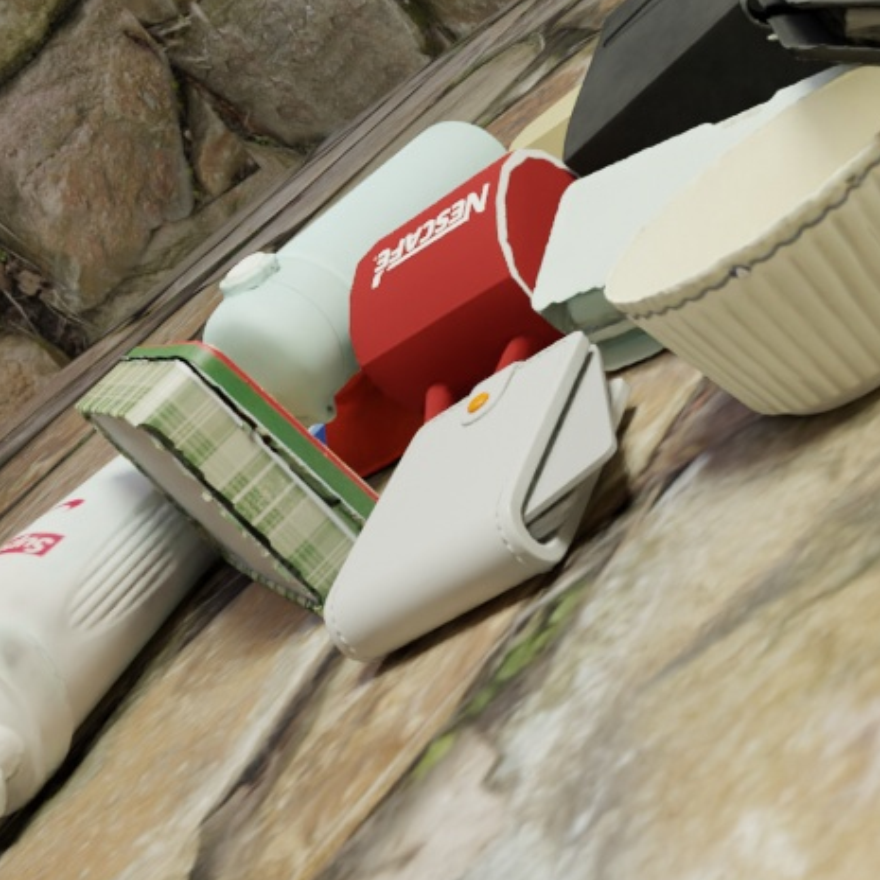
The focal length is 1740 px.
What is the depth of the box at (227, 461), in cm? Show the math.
Opposite edges: (121, 359), (343, 566)
Real size across the view ≈ 12.9 cm
Apparent size = √((343 − 121)² + (566 − 359)²) = 304 px
Distance from the camera = focal length × real size / apparent size = 1740 × 12.9 / 304 = 73.8 cm
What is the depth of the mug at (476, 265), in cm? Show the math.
Opposite edges: (351, 333), (575, 180)
Real size across the view ≈ 11.6 cm
Apparent size = √((575 − 351)² + (333 − 180)²) = 271 px
Distance from the camera = focal length × real size / apparent size = 1740 × 11.6 / 271 = 74.5 cm
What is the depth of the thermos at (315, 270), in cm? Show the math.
Opposite edges: (458, 120), (274, 400)
Real size across the view ≈ 15.9 cm
Apparent size = √((458 − 274)² + (400 − 120)²) = 335 px
Distance from the camera = focal length × real size / apparent size = 1740 × 15.9 / 335 = 82.6 cm
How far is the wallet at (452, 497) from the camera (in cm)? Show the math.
Opposite edges: (325, 599), (619, 443)
Real size across the view ≈ 11.3 cm
Apparent size = √((619 − 325)² + (599 − 443)²) = 333 px
Distance from the camera = focal length × real size / apparent size = 1740 × 11.3 / 333 = 59.0 cm
